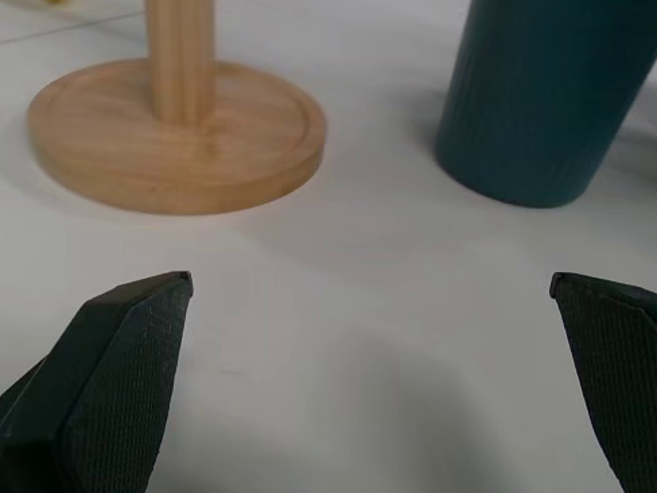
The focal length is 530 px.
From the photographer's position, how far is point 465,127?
0.224 meters

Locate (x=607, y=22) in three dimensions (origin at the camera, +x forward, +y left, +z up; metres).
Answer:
(0.181, -0.095, 0.076)

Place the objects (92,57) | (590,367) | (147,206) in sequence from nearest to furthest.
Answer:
(590,367) < (147,206) < (92,57)

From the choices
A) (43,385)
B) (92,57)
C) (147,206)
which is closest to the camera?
(43,385)

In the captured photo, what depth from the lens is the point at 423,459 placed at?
131mm

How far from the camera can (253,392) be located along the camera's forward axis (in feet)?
0.457

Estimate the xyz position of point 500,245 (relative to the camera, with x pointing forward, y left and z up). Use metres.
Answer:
(0.212, -0.068, 0.000)

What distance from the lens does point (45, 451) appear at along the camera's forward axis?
5.6cm

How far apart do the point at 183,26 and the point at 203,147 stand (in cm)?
4.7

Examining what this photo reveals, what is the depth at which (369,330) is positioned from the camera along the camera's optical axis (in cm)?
16.4

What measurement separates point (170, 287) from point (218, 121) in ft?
0.520

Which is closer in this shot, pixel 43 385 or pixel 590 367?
pixel 43 385

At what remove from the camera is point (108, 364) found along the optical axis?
67 millimetres

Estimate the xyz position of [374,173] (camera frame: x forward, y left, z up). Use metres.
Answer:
(0.244, -0.021, 0.033)

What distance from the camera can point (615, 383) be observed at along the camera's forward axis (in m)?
0.080

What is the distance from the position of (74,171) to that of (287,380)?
0.118 meters

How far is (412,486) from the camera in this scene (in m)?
0.125

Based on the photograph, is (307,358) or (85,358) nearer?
(85,358)

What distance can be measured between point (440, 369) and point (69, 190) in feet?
0.497

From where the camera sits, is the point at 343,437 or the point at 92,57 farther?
the point at 92,57

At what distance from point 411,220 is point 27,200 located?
0.483ft

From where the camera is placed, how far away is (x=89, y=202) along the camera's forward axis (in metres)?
0.199

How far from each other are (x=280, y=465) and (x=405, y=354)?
5.1 cm
